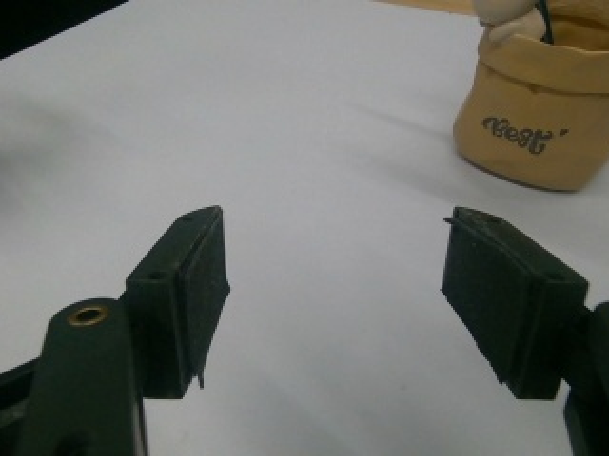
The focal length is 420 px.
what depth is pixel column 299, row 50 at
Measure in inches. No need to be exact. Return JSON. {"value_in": 15}
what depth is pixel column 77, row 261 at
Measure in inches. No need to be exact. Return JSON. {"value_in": 9}
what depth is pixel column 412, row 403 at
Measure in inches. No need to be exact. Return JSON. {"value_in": 6}
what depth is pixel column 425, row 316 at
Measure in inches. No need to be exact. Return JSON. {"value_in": 7}
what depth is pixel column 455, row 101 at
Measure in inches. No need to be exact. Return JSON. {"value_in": 11}
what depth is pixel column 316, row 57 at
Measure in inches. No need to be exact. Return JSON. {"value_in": 14}
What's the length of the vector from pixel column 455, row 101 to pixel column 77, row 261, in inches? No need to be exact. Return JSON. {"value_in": 10}
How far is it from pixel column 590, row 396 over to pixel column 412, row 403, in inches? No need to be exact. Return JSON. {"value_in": 4}
